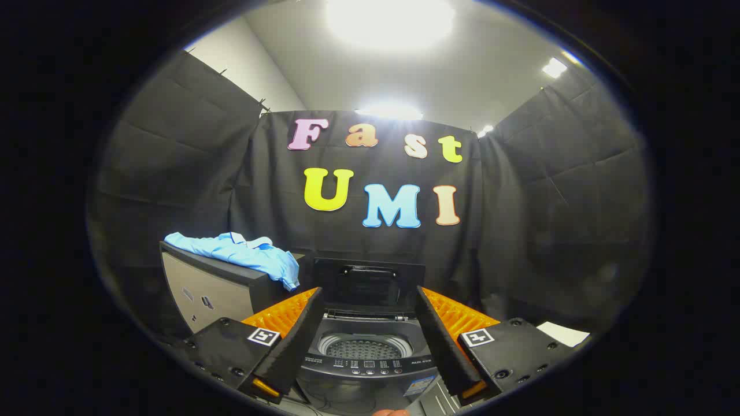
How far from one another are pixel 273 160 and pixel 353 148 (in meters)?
0.567

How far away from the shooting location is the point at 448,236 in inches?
45.41

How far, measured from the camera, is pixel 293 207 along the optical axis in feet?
3.672

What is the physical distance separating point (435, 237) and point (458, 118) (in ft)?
8.278

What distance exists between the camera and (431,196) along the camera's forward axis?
1.188m

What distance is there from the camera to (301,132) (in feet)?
3.946

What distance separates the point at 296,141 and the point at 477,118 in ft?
8.925

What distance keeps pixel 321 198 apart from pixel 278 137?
64.3cm

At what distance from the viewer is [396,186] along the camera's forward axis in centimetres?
119.2

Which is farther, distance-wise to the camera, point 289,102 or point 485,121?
point 485,121

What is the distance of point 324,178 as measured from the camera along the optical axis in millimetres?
1186

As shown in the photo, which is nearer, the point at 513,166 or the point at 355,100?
the point at 513,166

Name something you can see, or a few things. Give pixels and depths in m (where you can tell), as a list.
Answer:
- blue clothes (243, 251): 0.367 m
- cabinet (214, 289)
- washing machine (365, 370)

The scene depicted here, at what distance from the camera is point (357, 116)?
1300 millimetres

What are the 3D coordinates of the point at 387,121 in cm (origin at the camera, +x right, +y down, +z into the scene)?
(9.3, -85.8, 131.2)

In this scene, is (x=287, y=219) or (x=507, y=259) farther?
(x=287, y=219)

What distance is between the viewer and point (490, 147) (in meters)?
1.167

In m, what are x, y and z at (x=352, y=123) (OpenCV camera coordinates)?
(-0.175, -0.817, 1.284)
